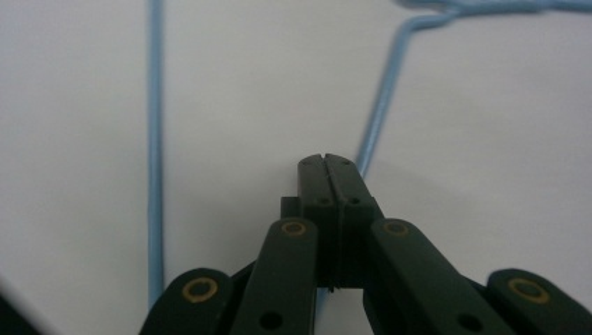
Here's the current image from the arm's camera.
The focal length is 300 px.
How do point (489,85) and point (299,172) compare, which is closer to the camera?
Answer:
point (299,172)
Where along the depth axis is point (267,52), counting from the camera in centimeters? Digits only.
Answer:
12.2
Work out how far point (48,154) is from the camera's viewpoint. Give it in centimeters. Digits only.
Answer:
12.2
